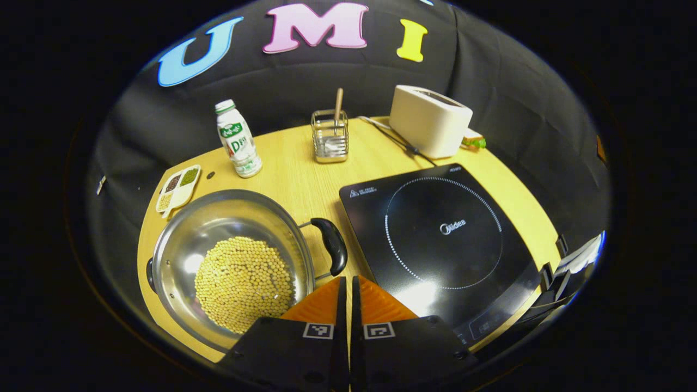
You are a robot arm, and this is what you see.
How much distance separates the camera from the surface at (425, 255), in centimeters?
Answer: It's 18.7 cm away.
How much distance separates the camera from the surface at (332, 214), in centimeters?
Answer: It's 28.5 cm away.
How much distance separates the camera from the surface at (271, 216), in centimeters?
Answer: It's 22.2 cm away.
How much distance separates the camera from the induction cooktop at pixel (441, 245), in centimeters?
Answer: It's 19.4 cm away.
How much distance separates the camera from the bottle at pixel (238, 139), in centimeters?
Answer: It's 27.4 cm away.
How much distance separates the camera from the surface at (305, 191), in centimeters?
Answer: It's 32.1 cm away.
